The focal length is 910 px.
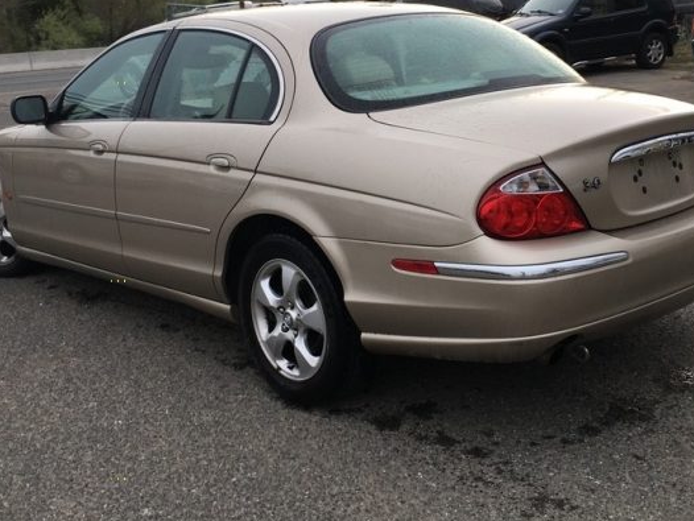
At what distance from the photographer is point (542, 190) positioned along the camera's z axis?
3032 mm

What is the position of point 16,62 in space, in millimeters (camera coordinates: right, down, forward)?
(-12768, -7658, 35339)

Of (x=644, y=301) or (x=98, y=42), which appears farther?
(x=98, y=42)

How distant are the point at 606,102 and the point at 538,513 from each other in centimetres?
161

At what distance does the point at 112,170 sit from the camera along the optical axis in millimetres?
4473

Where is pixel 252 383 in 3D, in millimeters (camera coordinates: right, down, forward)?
(-411, 534, 4036)

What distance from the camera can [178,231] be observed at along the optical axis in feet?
13.5

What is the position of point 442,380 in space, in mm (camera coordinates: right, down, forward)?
(413, 515, 3949)

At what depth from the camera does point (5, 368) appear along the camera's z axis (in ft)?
14.3

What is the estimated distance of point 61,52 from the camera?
37109mm

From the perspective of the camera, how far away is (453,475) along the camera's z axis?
3144 millimetres

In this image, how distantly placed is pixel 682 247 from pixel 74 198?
3059 mm

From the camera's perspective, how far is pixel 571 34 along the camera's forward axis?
16.1m

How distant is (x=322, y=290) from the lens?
3.47m

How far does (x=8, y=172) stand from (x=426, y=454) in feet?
10.9

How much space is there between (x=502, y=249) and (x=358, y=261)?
1.88 feet

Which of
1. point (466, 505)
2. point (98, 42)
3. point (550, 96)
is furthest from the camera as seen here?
point (98, 42)

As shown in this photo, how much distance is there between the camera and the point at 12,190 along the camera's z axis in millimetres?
5380

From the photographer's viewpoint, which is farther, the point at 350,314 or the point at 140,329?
the point at 140,329

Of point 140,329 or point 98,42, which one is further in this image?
point 98,42

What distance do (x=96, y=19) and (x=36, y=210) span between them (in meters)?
44.0

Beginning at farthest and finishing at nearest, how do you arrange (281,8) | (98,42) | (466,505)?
(98,42), (281,8), (466,505)

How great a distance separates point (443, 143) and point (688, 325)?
186 cm
